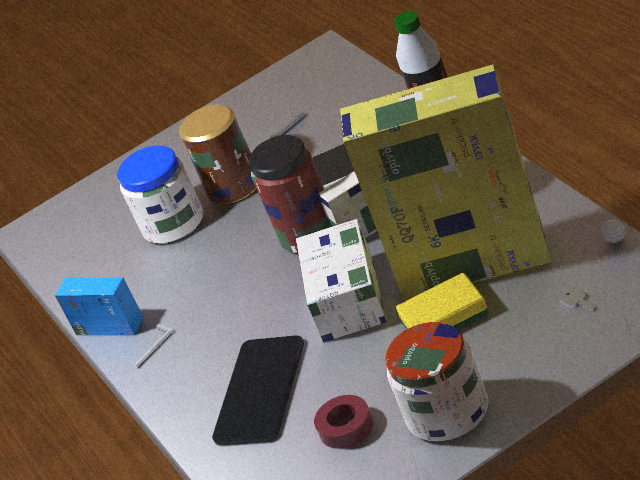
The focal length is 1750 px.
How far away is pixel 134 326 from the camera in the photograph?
2093 millimetres

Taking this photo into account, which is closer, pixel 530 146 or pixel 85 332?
pixel 85 332

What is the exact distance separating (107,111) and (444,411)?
2.48 m

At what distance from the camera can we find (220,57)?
4.14 m

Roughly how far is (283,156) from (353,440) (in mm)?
383

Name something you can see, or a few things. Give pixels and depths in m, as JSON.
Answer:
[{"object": "can", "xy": [218, 153], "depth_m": 2.186}, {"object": "ball", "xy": [613, 231], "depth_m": 1.933}]

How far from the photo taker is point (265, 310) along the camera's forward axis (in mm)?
2052

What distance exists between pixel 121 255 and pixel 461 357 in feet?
2.05

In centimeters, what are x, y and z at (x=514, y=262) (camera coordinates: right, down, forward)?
(21.7, 2.5, 195.6)

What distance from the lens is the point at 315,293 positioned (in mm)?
1950

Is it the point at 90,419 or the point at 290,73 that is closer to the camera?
the point at 290,73

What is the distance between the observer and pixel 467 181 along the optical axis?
6.184 feet

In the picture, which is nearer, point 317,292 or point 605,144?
point 317,292

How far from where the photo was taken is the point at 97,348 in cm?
209.6

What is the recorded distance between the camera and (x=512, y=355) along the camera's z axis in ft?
6.11

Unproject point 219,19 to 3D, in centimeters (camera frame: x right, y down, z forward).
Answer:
(-24.6, -54.0, 428.4)

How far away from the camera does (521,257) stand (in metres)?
1.95

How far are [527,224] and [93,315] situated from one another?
537mm
